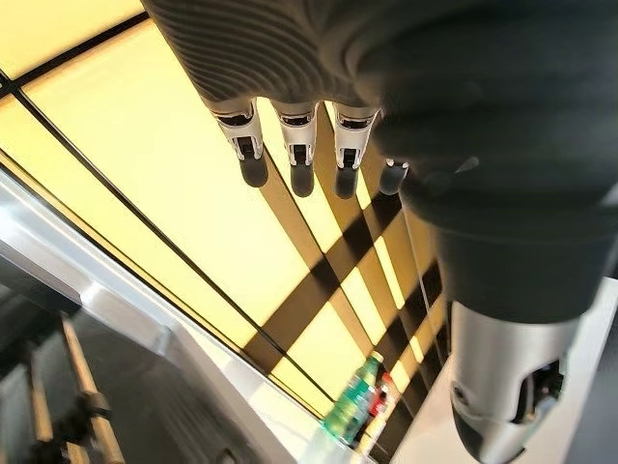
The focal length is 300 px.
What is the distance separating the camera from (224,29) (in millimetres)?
67

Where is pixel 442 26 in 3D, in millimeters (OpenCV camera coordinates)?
(20, -35, 47)

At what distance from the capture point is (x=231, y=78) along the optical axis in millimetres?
82

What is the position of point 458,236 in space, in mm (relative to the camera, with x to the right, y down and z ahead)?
(32, -3, 69)

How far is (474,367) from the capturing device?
0.314 feet

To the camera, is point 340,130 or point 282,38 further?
point 340,130

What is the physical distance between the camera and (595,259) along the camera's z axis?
6.2cm

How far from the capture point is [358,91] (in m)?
0.068

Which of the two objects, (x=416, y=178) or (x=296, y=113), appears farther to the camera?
(x=296, y=113)

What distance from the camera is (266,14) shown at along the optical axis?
2.40 inches

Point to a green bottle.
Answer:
(356, 401)

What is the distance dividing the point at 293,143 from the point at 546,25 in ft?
0.394

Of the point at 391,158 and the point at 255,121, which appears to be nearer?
the point at 391,158

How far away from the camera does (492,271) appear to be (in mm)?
71

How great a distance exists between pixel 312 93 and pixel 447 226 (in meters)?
0.049

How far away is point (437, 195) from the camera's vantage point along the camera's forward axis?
6.6 cm

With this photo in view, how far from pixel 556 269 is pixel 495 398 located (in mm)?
56

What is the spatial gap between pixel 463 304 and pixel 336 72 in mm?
68
